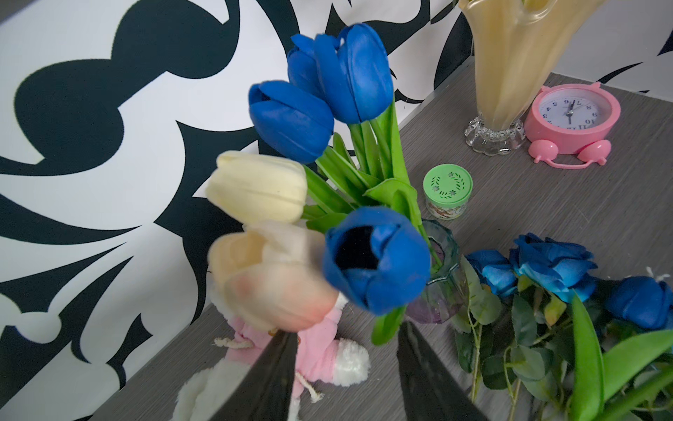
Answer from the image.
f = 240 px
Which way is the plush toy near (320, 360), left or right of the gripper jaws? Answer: left
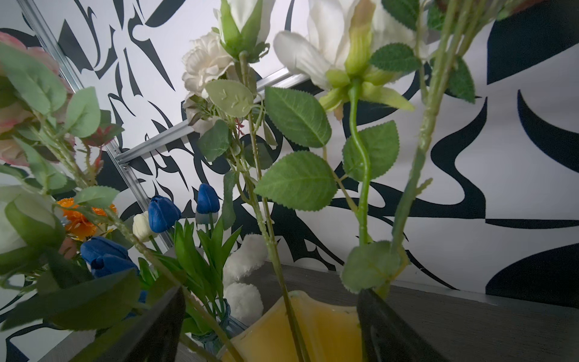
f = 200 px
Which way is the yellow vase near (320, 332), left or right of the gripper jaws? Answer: right
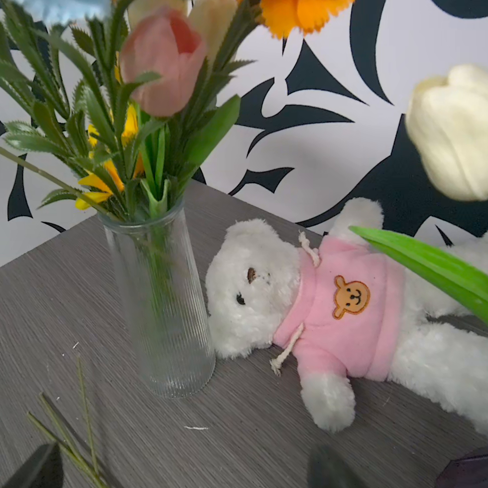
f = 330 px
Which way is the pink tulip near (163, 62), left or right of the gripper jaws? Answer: left
